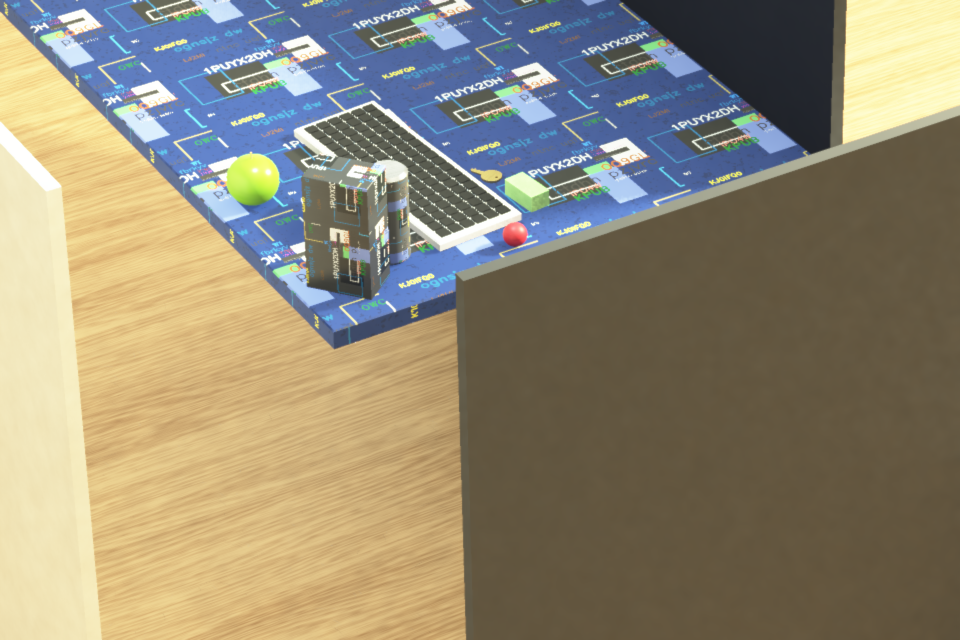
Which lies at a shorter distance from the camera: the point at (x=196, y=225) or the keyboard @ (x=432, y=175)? The keyboard @ (x=432, y=175)
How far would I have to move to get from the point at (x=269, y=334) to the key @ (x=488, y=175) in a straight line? 1.07 meters
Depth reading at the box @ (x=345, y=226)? 5.50 meters
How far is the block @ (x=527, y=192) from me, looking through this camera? 5.72 meters
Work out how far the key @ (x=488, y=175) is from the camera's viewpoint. 5.79 meters
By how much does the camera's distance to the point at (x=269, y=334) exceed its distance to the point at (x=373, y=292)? 1.23 meters
